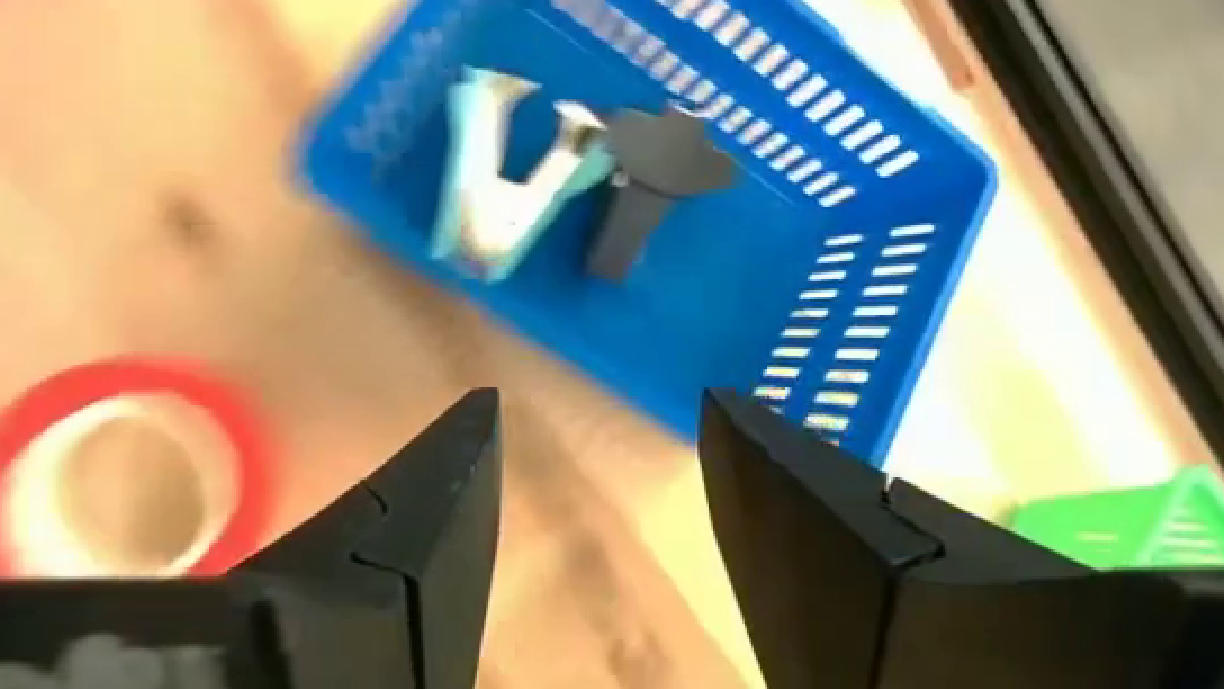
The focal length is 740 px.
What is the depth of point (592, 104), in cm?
22.9
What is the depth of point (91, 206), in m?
0.185
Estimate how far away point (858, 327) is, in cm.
20.5
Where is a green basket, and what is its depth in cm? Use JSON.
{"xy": [1173, 523], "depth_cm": 22.0}
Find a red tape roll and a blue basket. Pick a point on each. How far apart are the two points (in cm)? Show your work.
Red tape roll: at (104, 381), depth: about 15.9 cm
Blue basket: at (784, 293), depth: about 23.7 cm
Difference across the image: about 17.5 cm
Depth difference = 23.7 - 15.9 = 7.8 cm
Distance = sqrt(difference across the image^2 + depth difference^2) = sqrt(17.5^2 + 7.8^2) = 19.2 cm
